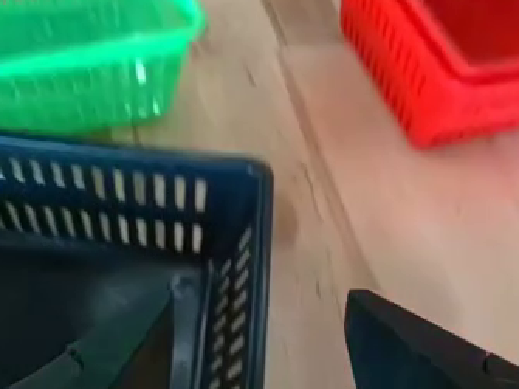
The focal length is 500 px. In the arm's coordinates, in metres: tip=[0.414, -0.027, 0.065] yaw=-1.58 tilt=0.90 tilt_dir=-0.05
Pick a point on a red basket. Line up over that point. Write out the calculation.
Red basket: pixel (510, 34)
Spot straight below the gripper: (258, 348)
Offset right in the picture ~ 0.148 m
Offset up in the picture ~ 0.189 m
Picture right, in the arm's axes = (cos(yaw), sin(yaw)) = (cos(-1.58), sin(-1.58)) = (-0.009, -1.000)
Picture up, in the arm's axes = (-sin(yaw), cos(yaw)) = (1.000, -0.009)
Move = offset right * picture right + offset up * picture up = 0.148 * (-0.009, -1.000) + 0.189 * (1.000, -0.009) = (0.188, -0.150) m
Target = tip + move = (0.414, -0.027) + (0.188, -0.150) = (0.602, -0.177) m
Distance to move = sqrt(0.188**2 + (-0.150)**2) = 0.241 m
Lined up to begin with (within 0.02 m)? 0.241 >= 0.02, so no
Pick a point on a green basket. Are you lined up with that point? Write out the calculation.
Green basket: pixel (19, 36)
Spot straight below the gripper: (258, 348)
Offset right in the picture ~ -0.112 m
Offset up in the picture ~ 0.174 m
Picture right, in the arm's axes = (cos(yaw), sin(yaw)) = (cos(-1.58), sin(-1.58)) = (-0.009, -1.000)
Picture up, in the arm's axes = (-sin(yaw), cos(yaw)) = (1.000, -0.009)
Move = offset right * picture right + offset up * picture up = -0.112 * (-0.009, -1.000) + 0.174 * (1.000, -0.009) = (0.175, 0.110) m
Target = tip + move = (0.414, -0.027) + (0.175, 0.110) = (0.589, 0.083) m
Distance to move = sqrt(0.175**2 + 0.110**2) = 0.207 m
Lined up (within 0.02 m)? 0.207 >= 0.02, so no
